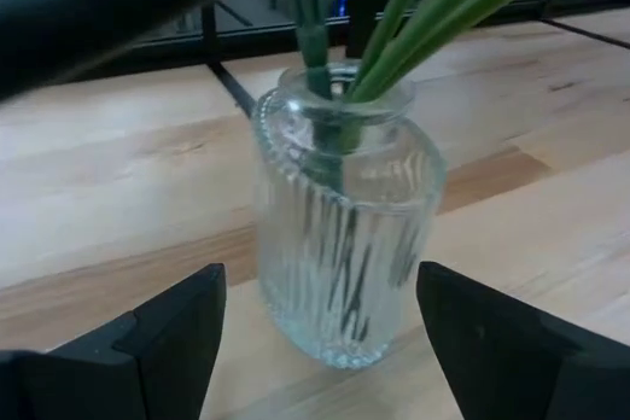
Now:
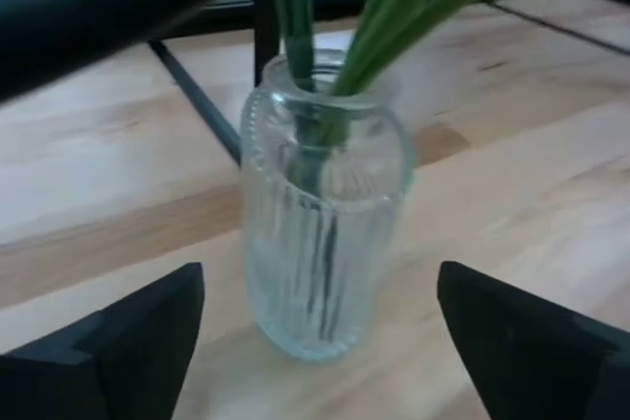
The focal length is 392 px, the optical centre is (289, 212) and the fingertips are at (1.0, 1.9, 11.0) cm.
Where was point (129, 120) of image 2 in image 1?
[194, 142]
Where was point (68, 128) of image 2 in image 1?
[134, 149]
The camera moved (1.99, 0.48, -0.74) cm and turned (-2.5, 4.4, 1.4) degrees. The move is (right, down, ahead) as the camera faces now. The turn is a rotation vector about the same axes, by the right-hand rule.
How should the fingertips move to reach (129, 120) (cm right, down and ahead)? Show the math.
Same point in image 1: (194, 142)
Lens distortion: small
With the camera's turn undone = (194, 142) rotated by (2.5, -4.4, -1.4) degrees = (158, 125)
Shift in x = 158 - 129 = 29 px
Pixels from centre = 158 - 289 = -131 px
Depth = (focal length × move right - pixels from centre × move ahead) / shift = (392 × 1.99 - (-131) × (-0.74)) / 29 = (780.08 - 96.94) / 29 = 683.14 / 29 = 23.6 cm
Right of the camera = (x - centre x) × depth / focal length = (129 - 289) × 23.6 / 392 = -9.6 cm
Down from the camera = (y - centre y) × depth / focal length = (120 - 212) × 23.6 / 392 = -5.5 cm
From the fingertips = (right, down, depth) - fingertips = (-9.6, -5.5, 23.6) - (1.0, 1.9, 11.0) = (-10.6, -7.4, 12.6) cm
Would the fingertips close on that exact spot? no
